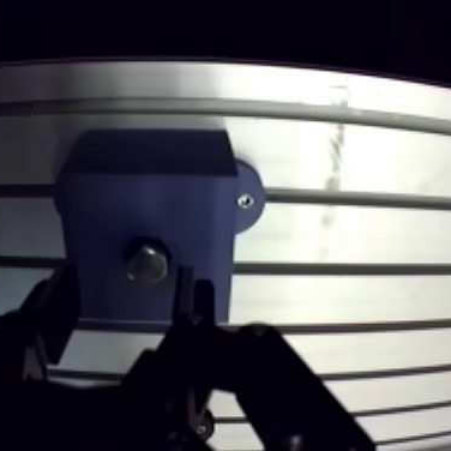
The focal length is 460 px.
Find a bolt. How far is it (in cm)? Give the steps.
Location: (148, 263)
Edge pixels: (129, 258), (168, 271)
Span in the image = √((168 − 129)² + (271 − 258)²) = 41 px
True span ≈ 1.7 cm
Distance = focal length × true span / span in the image = 460 × 1.7 / 41 = 19.1 cm
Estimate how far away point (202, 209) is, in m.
0.183
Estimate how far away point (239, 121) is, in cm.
24.2
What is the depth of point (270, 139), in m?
0.246
